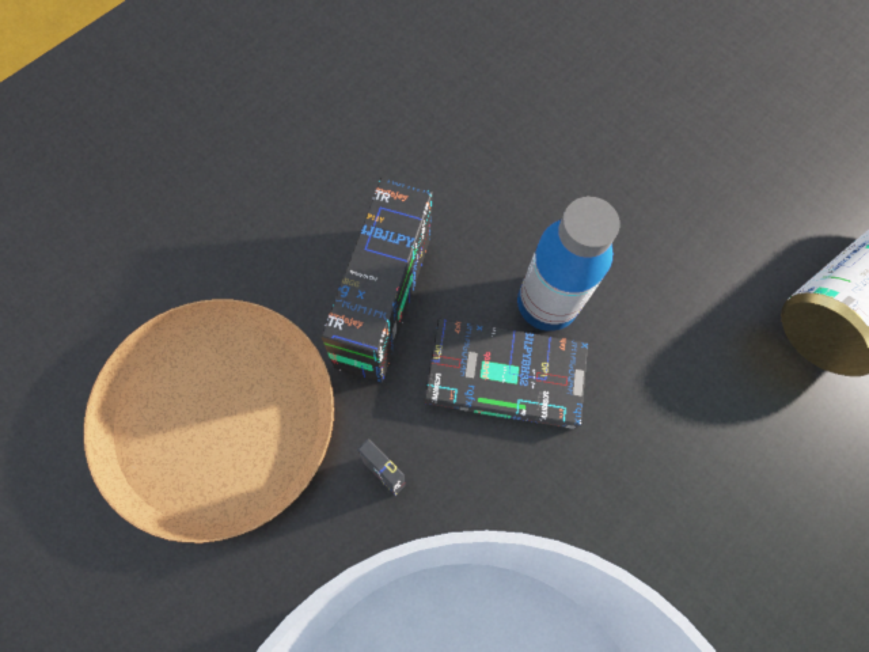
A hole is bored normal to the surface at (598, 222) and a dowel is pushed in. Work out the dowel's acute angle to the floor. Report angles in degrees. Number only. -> 90
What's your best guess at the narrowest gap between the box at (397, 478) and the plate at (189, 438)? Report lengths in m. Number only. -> 0.023
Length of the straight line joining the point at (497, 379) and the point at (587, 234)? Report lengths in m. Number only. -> 0.119
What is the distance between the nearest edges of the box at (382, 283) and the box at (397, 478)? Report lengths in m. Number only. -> 0.047
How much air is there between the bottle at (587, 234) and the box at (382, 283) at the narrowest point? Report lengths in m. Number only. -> 0.071
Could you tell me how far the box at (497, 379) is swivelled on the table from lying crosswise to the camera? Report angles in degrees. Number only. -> 9
